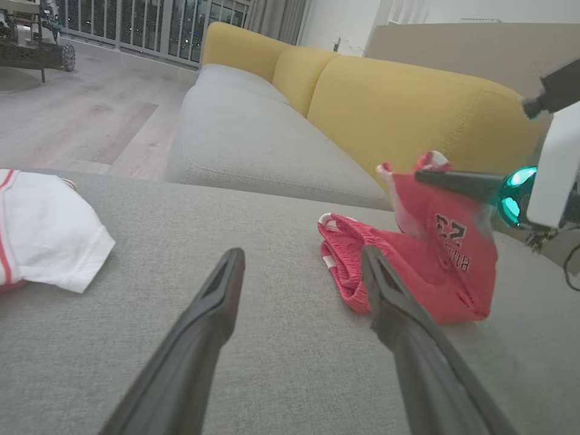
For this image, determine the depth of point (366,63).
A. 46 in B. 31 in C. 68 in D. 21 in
A. 46 in
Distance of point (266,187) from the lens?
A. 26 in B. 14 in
A. 26 in
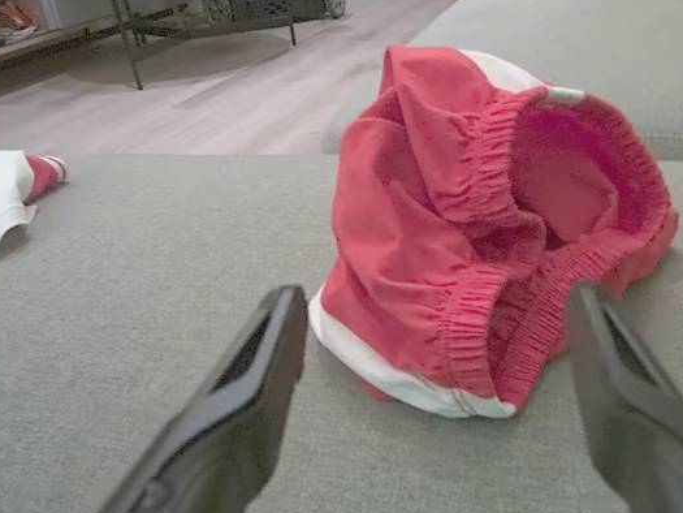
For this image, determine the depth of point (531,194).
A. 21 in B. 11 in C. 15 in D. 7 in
B. 11 in
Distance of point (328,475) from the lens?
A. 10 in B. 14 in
A. 10 in
